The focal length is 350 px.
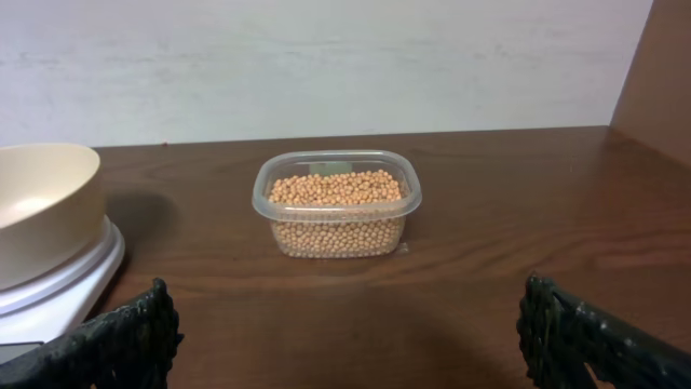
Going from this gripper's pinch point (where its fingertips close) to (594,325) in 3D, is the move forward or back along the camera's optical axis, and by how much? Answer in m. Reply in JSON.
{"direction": "back", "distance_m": 0.028}

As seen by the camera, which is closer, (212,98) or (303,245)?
(303,245)

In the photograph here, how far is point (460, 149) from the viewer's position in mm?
563

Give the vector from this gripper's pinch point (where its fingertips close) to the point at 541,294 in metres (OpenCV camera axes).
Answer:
(0.047, -0.011, -0.012)

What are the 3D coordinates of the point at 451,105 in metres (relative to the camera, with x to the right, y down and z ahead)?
(0.189, -0.150, 0.603)

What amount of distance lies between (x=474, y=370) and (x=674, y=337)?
163 millimetres

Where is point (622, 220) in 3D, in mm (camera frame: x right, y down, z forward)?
(320, 33, 397)

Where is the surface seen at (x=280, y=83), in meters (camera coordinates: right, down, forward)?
(-0.099, -0.174, 0.560)

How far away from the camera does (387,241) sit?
1.091 feet

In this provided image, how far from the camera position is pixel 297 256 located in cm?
35.0

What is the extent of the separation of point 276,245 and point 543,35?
0.53 metres

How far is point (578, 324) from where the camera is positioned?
6.9 centimetres

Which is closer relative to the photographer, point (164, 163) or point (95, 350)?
point (95, 350)

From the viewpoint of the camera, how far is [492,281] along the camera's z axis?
1.047 feet

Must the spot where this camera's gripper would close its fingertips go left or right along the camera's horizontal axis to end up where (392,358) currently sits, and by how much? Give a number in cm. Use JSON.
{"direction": "right", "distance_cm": 3.7}

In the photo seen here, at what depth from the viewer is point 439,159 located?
53.4 cm

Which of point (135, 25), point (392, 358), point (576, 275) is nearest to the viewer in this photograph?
point (392, 358)

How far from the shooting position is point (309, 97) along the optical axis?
0.57 m

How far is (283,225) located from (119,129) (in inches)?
16.80

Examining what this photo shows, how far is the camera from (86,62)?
51.6 centimetres

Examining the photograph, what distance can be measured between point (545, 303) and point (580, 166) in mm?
524

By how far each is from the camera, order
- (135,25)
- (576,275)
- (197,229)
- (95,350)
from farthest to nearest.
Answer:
(135,25)
(197,229)
(576,275)
(95,350)

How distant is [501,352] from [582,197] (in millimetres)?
283

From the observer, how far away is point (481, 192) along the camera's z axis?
451 millimetres

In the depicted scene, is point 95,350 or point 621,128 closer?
point 95,350

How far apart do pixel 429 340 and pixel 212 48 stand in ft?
1.62

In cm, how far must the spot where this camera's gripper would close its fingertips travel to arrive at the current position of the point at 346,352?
18.6
